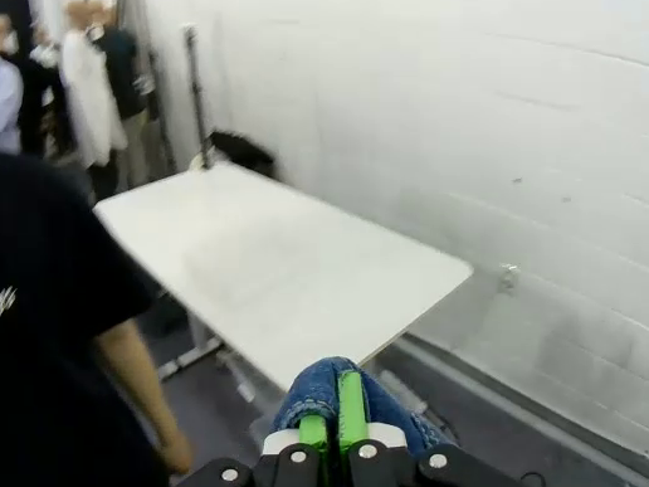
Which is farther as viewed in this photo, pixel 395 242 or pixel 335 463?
pixel 395 242

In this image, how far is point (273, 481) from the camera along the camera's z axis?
0.10 metres

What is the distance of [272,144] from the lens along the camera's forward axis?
2.34 metres

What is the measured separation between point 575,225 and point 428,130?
0.64 m

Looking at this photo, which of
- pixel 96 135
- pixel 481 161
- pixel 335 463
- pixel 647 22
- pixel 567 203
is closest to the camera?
pixel 335 463

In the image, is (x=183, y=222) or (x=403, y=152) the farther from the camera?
(x=403, y=152)

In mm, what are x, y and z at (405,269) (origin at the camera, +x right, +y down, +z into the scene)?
(202, 65, 1120)

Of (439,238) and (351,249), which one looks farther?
(439,238)

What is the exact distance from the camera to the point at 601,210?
4.066 ft

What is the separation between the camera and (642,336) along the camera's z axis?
125.4cm

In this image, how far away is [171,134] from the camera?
319.7cm

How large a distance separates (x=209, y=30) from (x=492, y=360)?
2262mm

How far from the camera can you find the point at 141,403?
27.98 inches

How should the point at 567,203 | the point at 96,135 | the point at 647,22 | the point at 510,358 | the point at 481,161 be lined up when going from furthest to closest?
the point at 96,135, the point at 510,358, the point at 481,161, the point at 567,203, the point at 647,22

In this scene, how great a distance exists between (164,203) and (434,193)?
3.289ft

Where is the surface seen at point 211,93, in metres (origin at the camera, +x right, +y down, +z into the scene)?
(-0.673, -0.903, 2.582)

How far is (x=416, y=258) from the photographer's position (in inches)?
45.77

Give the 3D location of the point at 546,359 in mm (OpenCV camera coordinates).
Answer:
(869, 447, 1594)

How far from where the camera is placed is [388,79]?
5.436 feet

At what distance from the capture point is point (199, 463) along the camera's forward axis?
5.083ft

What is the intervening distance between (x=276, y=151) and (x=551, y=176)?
1436 mm

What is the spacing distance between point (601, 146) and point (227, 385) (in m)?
1.72

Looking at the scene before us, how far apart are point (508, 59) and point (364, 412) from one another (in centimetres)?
143.1
